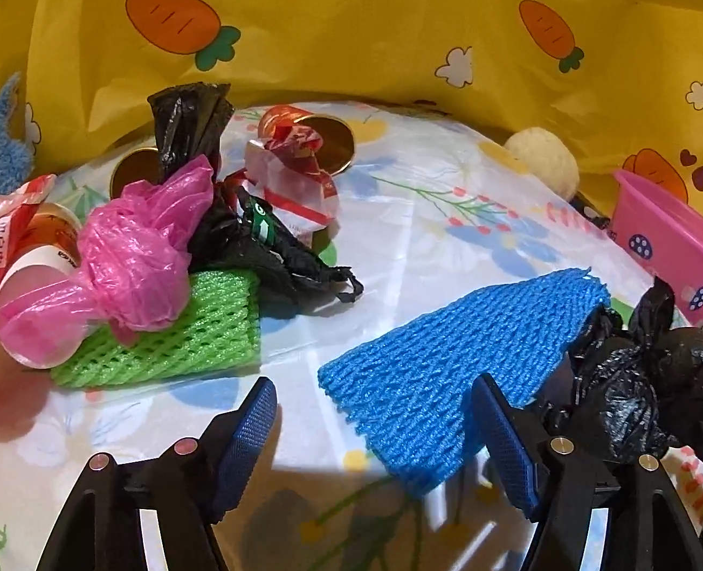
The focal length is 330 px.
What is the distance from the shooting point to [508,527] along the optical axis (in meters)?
0.100

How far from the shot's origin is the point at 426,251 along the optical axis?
0.732 feet

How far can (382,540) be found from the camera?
9.8 centimetres

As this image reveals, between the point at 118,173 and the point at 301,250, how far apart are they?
149 millimetres

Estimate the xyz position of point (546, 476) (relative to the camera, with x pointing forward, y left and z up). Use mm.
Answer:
(59, -47, -46)

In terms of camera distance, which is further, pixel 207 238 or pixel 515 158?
pixel 515 158

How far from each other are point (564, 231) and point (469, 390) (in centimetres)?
24.0

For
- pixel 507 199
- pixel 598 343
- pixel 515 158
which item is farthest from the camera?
pixel 515 158

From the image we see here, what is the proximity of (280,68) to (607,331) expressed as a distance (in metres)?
0.411

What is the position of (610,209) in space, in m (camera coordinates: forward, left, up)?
(0.495, -0.513, 0.160)

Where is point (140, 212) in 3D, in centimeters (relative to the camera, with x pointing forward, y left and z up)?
(11.2, 8.6, 3.0)

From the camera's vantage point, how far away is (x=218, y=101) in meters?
0.140

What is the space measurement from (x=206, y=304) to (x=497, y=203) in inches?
10.34

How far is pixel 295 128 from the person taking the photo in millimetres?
159

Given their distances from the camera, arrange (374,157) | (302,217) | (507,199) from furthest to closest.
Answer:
1. (374,157)
2. (507,199)
3. (302,217)

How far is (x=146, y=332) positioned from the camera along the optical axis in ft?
0.409

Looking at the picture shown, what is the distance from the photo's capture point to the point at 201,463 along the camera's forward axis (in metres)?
0.069

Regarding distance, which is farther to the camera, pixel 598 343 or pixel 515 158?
pixel 515 158

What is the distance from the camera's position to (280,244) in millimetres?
136

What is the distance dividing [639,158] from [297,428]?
0.663 m

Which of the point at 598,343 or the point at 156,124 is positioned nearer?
the point at 598,343

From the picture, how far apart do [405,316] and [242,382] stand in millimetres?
93

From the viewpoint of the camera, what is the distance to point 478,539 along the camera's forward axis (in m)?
0.097
